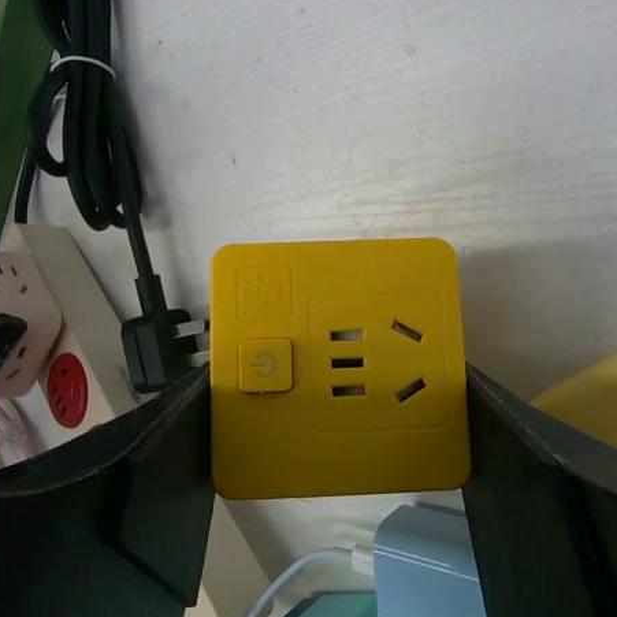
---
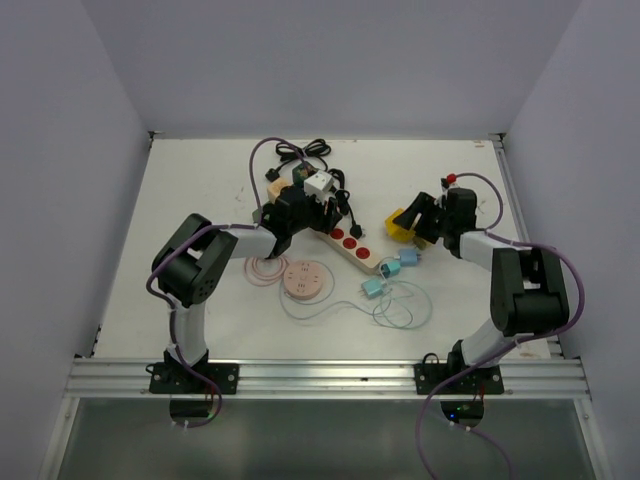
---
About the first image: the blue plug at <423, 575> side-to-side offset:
right by 0.026 m
